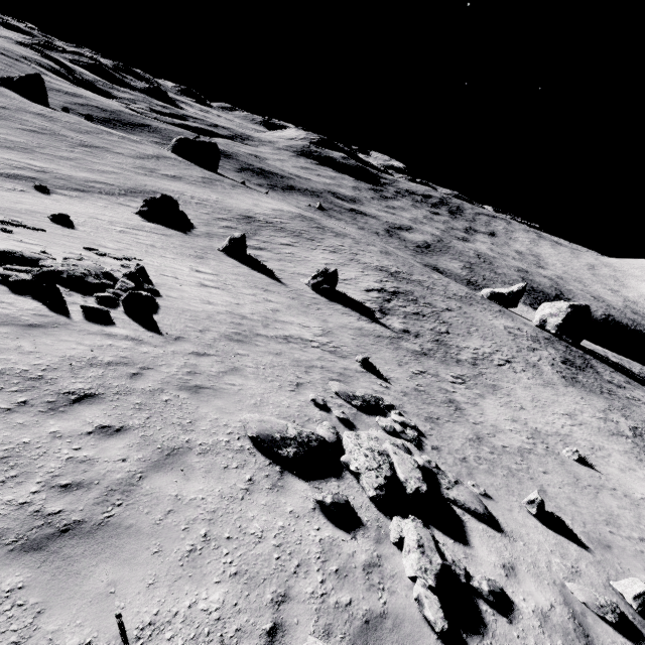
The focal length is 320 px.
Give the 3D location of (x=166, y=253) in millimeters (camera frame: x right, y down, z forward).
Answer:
(-10916, -4840, 22609)

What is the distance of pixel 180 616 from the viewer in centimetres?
370

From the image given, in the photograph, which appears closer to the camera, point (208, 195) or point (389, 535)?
point (389, 535)

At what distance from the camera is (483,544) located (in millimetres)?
7012

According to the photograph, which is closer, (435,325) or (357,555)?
(357,555)

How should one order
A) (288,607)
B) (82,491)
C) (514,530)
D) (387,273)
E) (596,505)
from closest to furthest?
(288,607), (82,491), (514,530), (596,505), (387,273)

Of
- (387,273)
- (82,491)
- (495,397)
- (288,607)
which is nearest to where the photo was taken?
(288,607)

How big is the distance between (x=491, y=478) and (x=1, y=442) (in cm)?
1212

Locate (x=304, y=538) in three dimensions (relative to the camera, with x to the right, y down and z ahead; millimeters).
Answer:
(-286, 3503, 5227)

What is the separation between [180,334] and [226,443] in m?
5.32

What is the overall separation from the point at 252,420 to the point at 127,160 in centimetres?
6645

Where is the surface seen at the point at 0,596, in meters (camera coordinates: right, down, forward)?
(-3.28, 2.79, 3.29)

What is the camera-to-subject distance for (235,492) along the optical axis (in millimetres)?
5535

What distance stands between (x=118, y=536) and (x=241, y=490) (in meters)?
1.90

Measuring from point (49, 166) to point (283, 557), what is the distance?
52311 millimetres

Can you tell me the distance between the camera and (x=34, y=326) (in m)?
7.78

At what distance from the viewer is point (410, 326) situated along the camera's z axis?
28094 millimetres

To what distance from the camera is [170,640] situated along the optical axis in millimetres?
3473

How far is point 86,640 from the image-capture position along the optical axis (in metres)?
3.24

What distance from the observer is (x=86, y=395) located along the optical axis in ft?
20.6

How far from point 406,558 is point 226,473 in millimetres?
3499

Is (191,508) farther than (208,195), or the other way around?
(208,195)

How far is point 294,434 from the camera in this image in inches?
288
